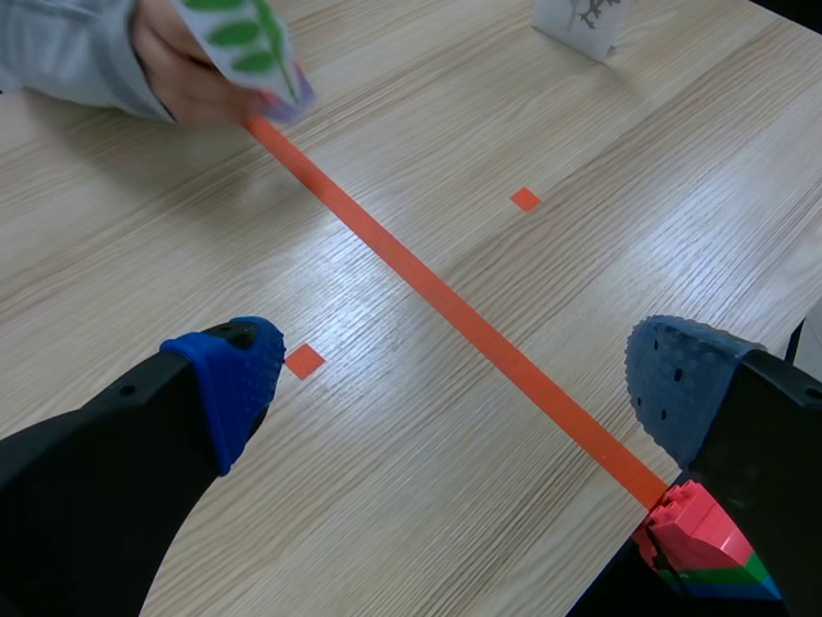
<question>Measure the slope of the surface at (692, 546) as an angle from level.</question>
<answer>85 degrees</answer>
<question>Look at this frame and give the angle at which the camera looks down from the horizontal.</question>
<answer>60 degrees</answer>
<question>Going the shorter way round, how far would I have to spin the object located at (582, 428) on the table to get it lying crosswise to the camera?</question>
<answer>48 degrees</answer>
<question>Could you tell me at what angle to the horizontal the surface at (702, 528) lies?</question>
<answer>42 degrees</answer>
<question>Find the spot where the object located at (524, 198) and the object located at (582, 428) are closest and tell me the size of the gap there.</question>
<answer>0.10 m</answer>
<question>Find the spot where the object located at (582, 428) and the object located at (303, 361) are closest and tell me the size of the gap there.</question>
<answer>0.08 m</answer>
